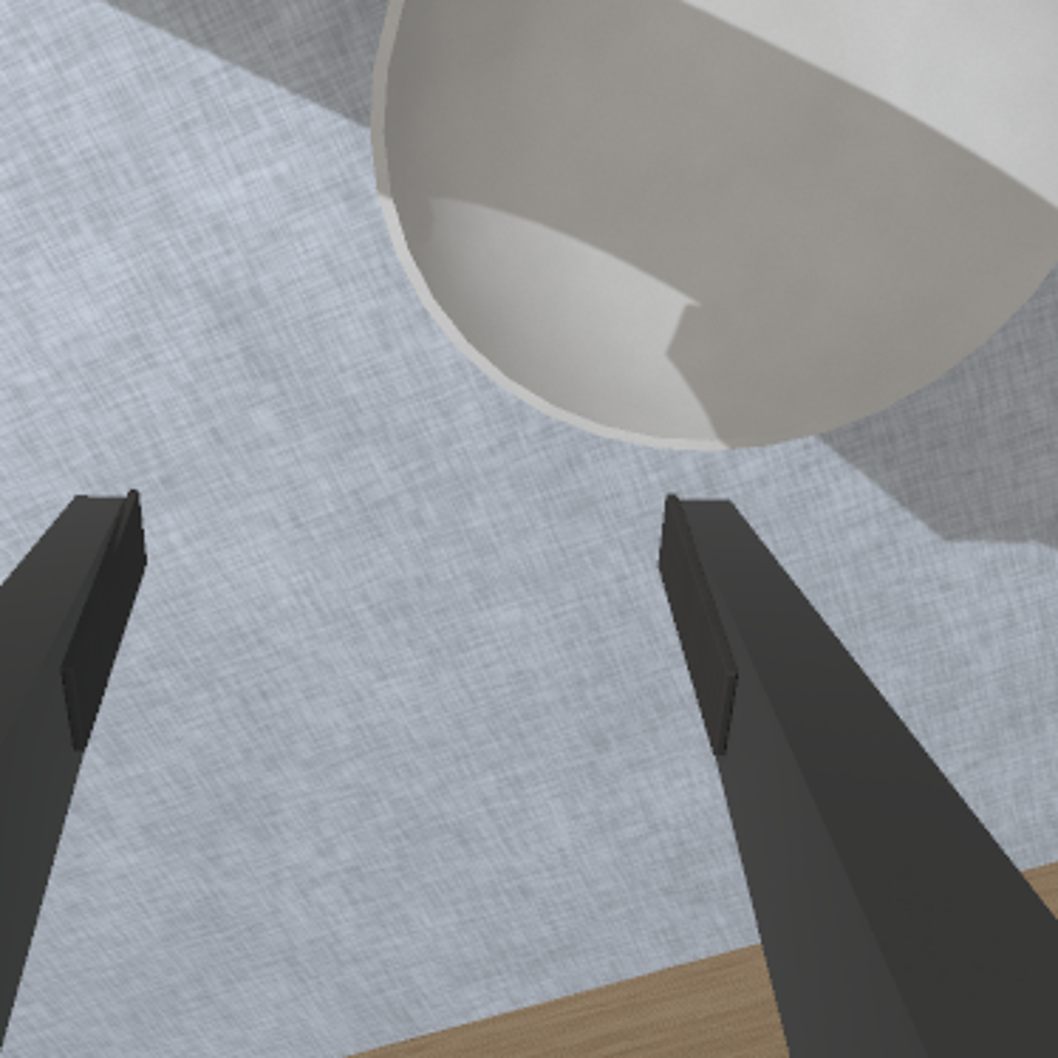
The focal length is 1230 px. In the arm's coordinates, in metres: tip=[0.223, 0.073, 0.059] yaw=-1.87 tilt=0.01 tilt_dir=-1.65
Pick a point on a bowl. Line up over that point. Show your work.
Bowl: pixel (753, 74)
Where the gripper would land: (402, 157)
Error right in the picture ≈ 0.086 m
Error up in the picture ≈ 0.012 m
Picture right, in the arm's axes = (cos(yaw), sin(yaw)) = (cos(-1.87), sin(-1.87)) = (-0.295, -0.956)
Picture up, in the arm's axes = (-sin(yaw), cos(yaw)) = (0.956, -0.295)
Move = error right × picture right + error up × picture up = 0.086 × (-0.295, -0.956) + 0.012 × (0.956, -0.295) = (-0.014, -0.086) m
Goal = tip + move = (0.223, 0.073) + (-0.014, -0.086) = (0.209, -0.013) m
Length of the move = √((-0.014)² + (-0.086)²) = 0.087 m
Already lined up (within 0.02 m)? 0.087 ≥ 0.02, so no
